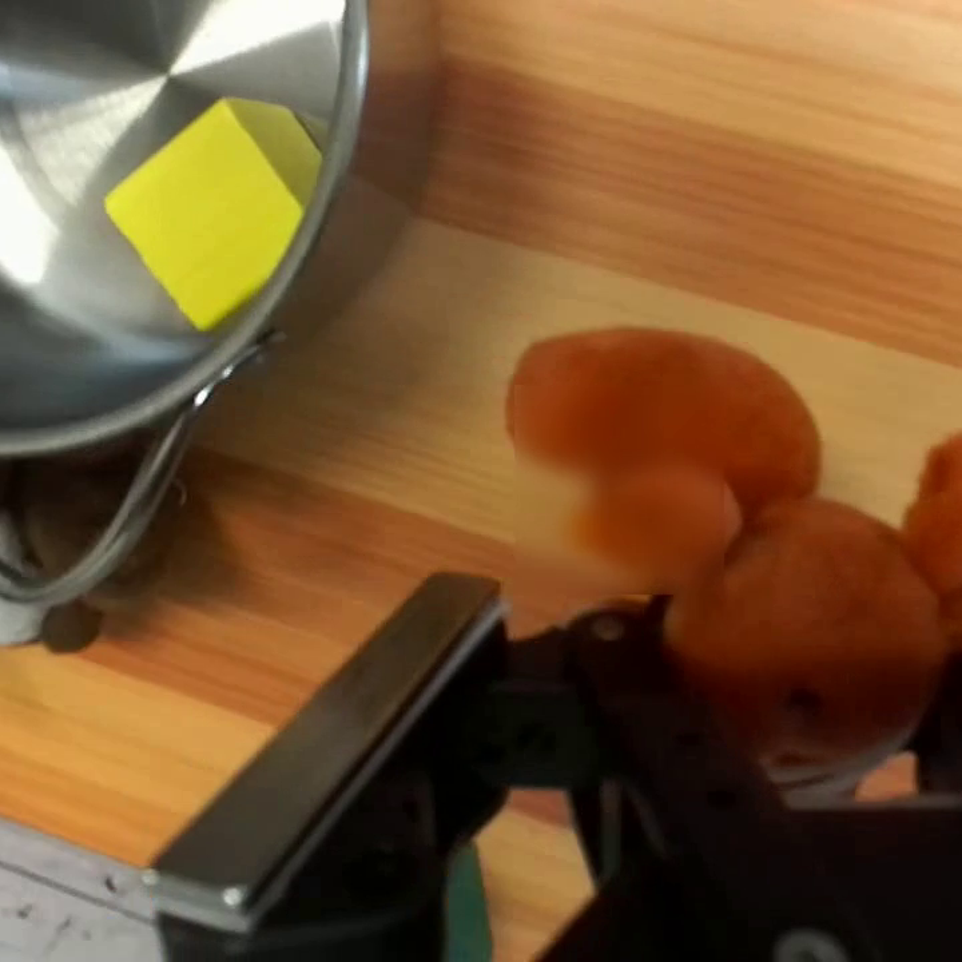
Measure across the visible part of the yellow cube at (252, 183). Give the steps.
Real span: about 4.0 cm
Edges: (150, 270), (309, 136)
Span in pixels = sqrt((309 - 150)^2 + (270 - 136)^2) = 208 px
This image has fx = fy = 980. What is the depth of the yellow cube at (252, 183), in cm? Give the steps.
Distance from the camera = focal length * real span / span in pixels = 980 * 4.0 / 208 = 18.8 cm
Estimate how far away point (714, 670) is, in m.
0.115
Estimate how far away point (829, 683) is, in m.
0.113
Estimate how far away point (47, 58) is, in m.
0.205
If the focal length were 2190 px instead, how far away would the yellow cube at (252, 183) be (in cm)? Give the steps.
Distance from the camera = focal length * real span / span in pixels = 2190 * 4.0 / 208 = 42.1 cm
